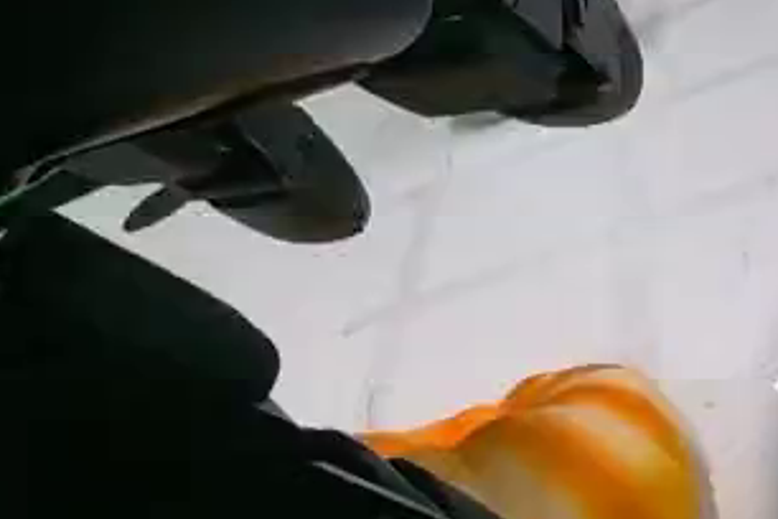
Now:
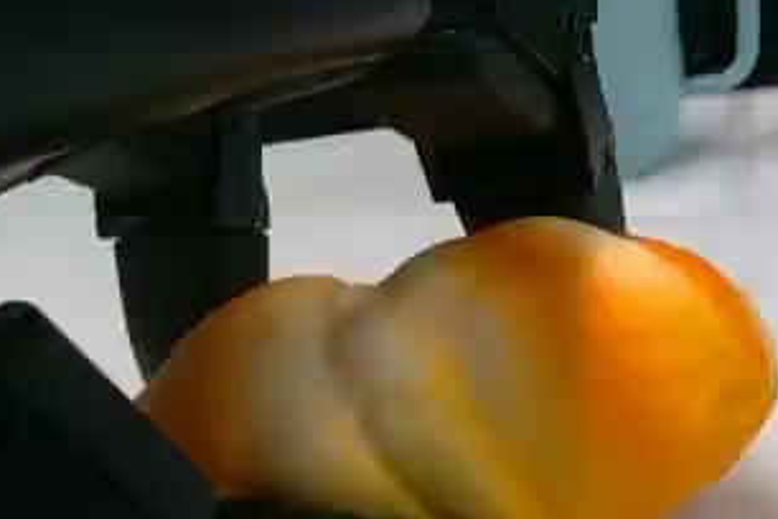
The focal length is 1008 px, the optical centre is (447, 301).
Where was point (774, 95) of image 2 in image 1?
out of view
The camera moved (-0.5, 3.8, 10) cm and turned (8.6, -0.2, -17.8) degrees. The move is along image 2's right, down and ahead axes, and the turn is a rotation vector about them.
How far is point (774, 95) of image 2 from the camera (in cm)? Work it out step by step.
Same point in image 1: out of view, so can't triangulate
Estimated depth: about 45.0 cm
